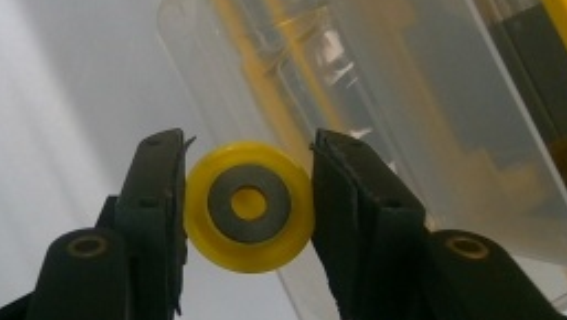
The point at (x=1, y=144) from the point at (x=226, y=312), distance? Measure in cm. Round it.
24 centimeters
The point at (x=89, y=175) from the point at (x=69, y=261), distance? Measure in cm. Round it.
35 centimeters
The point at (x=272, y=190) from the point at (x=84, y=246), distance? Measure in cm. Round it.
3 centimeters
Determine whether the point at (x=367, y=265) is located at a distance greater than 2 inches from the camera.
yes
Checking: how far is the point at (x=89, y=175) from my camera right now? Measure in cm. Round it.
38 centimeters
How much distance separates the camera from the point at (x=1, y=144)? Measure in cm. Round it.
36 centimeters
